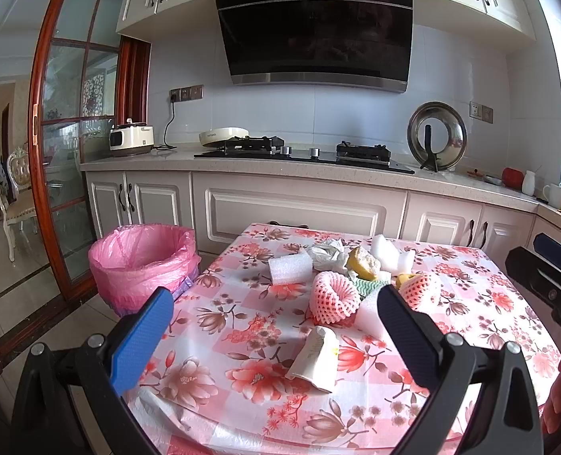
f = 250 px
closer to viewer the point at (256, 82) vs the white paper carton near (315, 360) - The white paper carton near (315, 360)
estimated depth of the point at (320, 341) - 29.3 cm
